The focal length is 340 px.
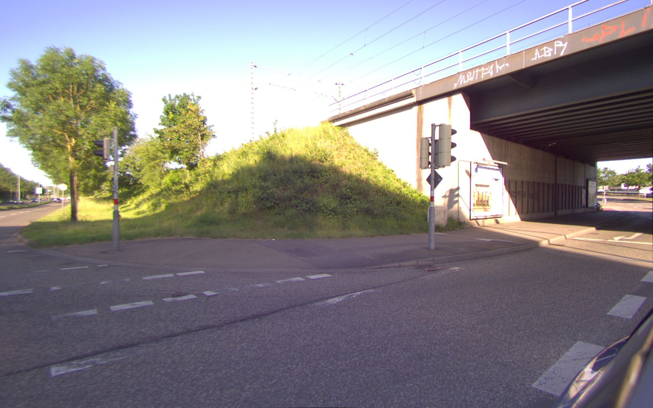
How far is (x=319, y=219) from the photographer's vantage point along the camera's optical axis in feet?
44.4

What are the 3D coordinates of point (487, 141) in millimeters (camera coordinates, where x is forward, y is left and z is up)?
(17233, -8429, 2852)

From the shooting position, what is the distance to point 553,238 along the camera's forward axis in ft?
41.1

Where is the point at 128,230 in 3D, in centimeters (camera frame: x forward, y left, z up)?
(1361, 779, -115)

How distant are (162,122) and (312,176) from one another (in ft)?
87.1

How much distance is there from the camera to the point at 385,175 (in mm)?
18532

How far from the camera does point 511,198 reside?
19328mm

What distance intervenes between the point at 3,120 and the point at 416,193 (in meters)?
19.2

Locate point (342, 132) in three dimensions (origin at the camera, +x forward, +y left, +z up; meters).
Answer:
(22.40, -1.35, 4.34)

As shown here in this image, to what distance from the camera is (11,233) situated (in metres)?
14.8

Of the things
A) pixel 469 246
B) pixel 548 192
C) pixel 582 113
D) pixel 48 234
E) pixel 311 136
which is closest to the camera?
pixel 469 246

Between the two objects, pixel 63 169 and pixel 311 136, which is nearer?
pixel 311 136

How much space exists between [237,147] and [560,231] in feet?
75.4

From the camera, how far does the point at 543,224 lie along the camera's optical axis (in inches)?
680

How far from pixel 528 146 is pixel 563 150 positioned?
9.93m

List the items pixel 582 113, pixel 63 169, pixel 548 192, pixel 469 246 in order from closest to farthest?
pixel 469 246 → pixel 582 113 → pixel 548 192 → pixel 63 169

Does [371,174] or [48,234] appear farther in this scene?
[371,174]

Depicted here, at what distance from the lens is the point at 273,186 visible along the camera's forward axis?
16.5m

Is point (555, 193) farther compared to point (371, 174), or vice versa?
point (555, 193)

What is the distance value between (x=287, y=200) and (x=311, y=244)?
487cm

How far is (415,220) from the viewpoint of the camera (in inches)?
560

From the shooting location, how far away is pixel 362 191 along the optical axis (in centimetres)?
1636

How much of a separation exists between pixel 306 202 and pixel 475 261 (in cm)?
782
